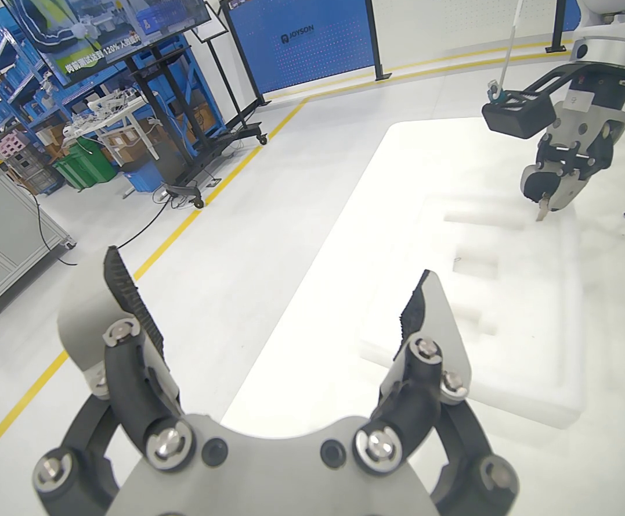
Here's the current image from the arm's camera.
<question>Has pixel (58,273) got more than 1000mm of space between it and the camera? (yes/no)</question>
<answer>yes</answer>
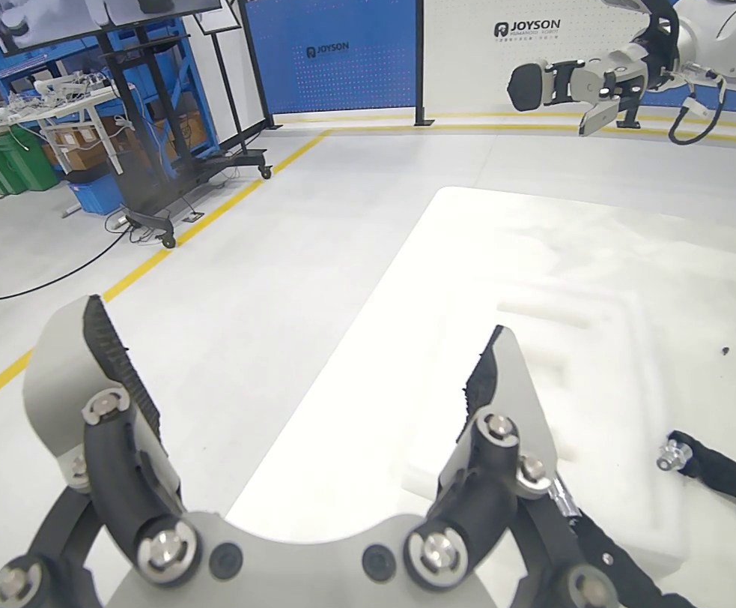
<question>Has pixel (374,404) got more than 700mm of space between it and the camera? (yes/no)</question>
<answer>no</answer>
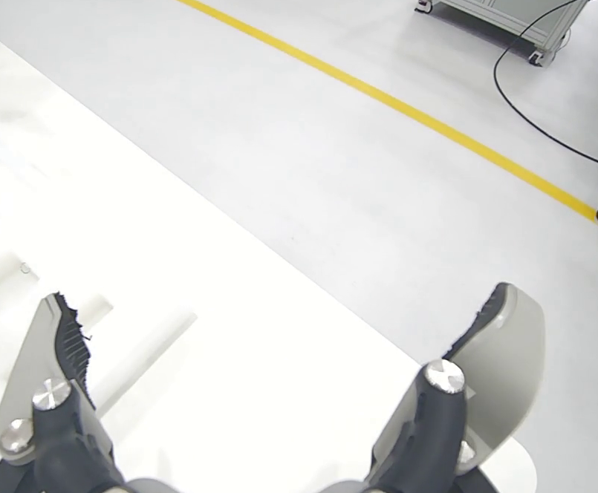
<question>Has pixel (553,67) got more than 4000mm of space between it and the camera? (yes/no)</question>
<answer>no</answer>
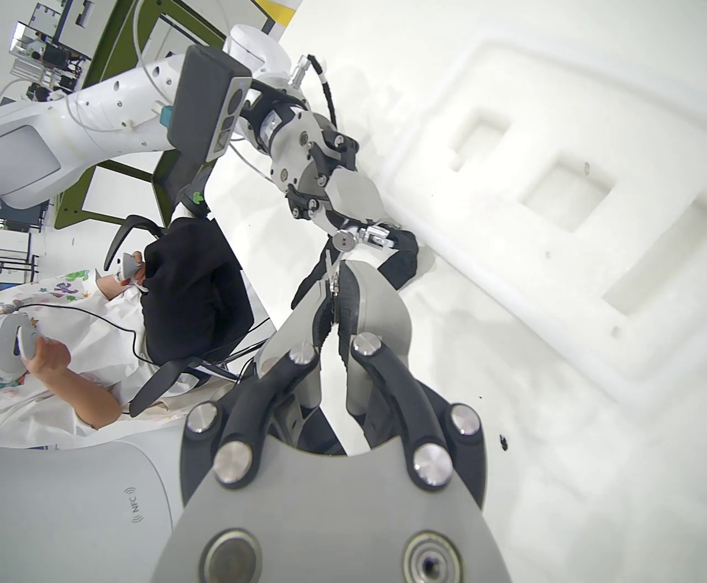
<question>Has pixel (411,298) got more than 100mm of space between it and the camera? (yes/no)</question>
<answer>yes</answer>
